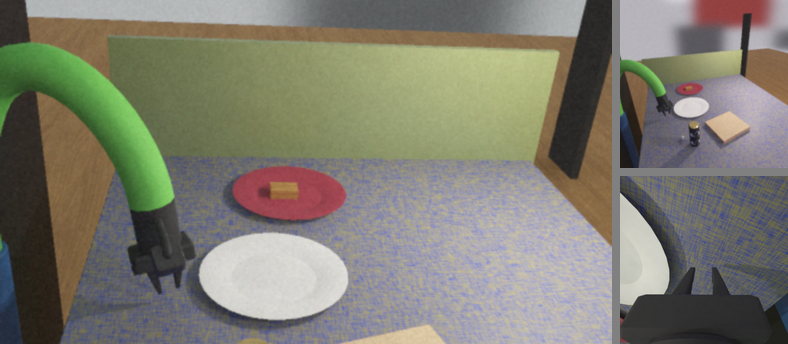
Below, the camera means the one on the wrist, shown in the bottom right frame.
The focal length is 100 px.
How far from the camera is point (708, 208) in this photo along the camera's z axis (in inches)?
4.95

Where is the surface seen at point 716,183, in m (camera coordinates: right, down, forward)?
(0.013, -0.083, 0.111)

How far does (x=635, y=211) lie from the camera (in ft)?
0.42

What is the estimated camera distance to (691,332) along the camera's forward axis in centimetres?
6.3

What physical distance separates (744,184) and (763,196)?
2.5cm

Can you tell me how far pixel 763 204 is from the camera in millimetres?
113

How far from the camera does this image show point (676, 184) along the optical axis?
11.9 cm

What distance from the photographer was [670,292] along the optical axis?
0.742 feet

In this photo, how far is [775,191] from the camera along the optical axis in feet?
0.34

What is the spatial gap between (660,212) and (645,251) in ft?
0.21

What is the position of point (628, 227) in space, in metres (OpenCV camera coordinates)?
(-0.102, -0.044, 0.148)

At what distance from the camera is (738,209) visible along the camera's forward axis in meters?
0.12

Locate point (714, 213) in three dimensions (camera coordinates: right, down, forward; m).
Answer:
(0.014, -0.058, 0.127)

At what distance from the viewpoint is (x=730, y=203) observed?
118mm
